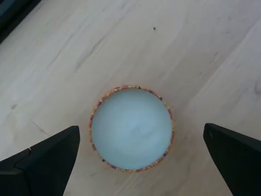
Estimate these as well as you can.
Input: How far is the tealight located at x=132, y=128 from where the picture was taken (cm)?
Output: The depth is 12.3 cm.
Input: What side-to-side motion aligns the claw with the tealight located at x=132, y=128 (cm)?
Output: Should be 0.4 cm left.
